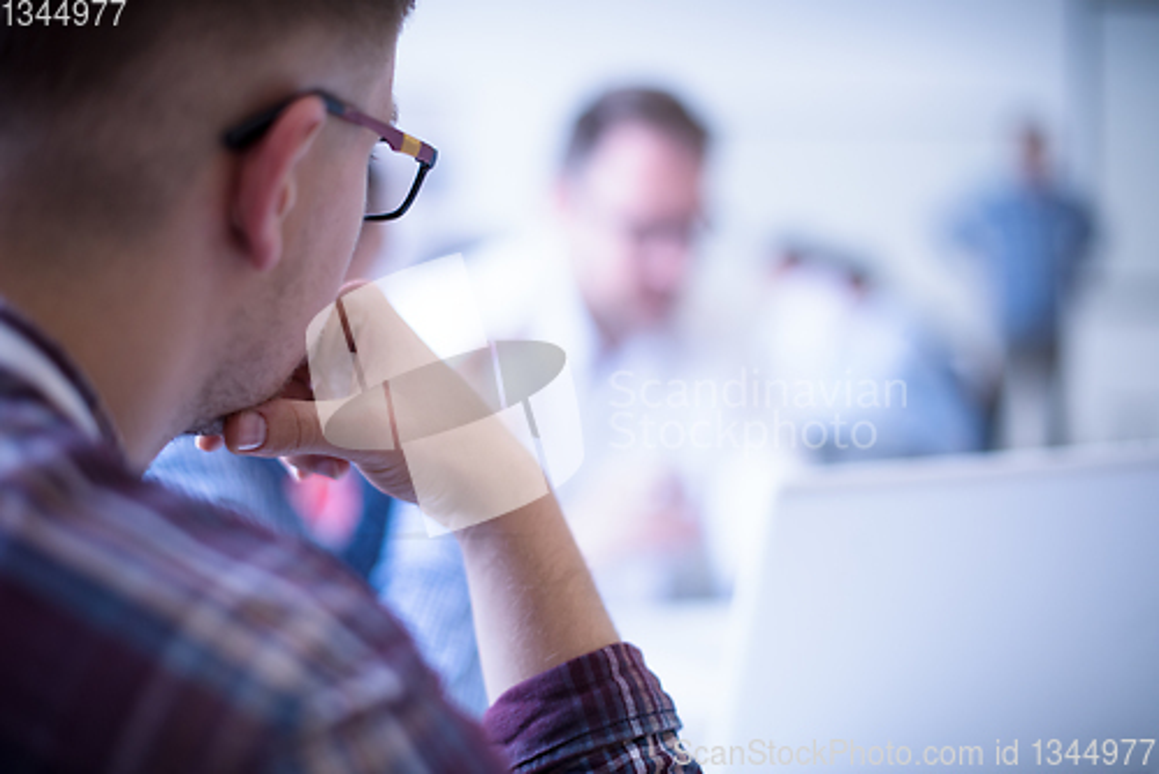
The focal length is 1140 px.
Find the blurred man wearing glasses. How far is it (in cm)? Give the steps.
Position in the image: (620, 330)
Opposite edges: (606, 93), (633, 599)
Apparent size = √((633 − 606)² + (599 − 93)²) = 507 px
Actual size ≈ 63.1 cm
Depth = focal length × actual size ÷ apparent size = 1140 × 63.1 ÷ 507 = 141.9 cm
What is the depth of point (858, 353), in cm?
149.9
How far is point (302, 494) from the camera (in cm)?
81.0
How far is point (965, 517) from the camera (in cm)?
55.8
